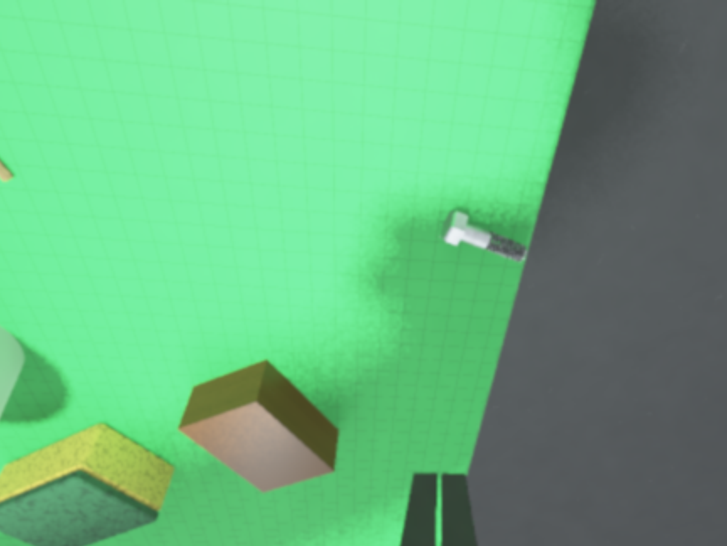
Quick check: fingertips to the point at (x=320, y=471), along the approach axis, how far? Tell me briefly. 0.117 meters in the pointing direction.
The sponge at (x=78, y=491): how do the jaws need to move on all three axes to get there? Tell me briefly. Should be 0.192 meters left, 0.114 meters down and 0.103 meters forward.
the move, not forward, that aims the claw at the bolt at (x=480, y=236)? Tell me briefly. Translate 0.015 meters right and 0.032 meters up.
